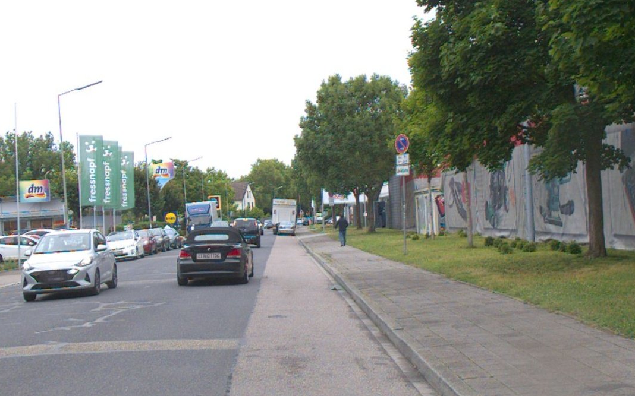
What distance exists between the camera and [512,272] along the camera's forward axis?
19.5 meters

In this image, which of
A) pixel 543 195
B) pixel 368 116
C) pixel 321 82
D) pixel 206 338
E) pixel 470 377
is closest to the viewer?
pixel 470 377

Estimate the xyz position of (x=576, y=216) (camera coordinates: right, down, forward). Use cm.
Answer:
(771, 55, 2898)

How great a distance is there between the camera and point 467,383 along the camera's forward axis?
817cm

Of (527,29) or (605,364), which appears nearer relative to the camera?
(605,364)

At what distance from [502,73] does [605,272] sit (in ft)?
13.8

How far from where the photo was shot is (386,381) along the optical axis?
9.22 meters

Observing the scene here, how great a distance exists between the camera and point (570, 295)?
13606 millimetres

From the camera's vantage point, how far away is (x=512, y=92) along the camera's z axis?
75.8ft

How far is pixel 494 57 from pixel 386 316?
22.6ft

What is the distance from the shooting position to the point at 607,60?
11.9 m

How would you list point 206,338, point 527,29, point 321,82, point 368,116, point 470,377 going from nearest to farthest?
point 470,377
point 206,338
point 527,29
point 368,116
point 321,82

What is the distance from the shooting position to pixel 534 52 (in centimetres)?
1860

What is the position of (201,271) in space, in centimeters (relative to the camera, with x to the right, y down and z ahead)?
(-272, 164, 2242)

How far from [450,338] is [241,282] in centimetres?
1233

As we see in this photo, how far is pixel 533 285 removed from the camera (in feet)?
53.8

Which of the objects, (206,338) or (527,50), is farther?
(527,50)

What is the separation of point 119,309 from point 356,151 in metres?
45.4

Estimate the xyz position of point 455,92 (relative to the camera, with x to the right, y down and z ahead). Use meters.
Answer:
(3.01, -2.20, 21.23)

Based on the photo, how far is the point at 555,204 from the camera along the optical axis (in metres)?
31.3

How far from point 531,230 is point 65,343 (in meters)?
21.1

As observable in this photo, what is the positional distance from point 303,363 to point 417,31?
1178 cm

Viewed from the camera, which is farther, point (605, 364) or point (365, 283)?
point (365, 283)
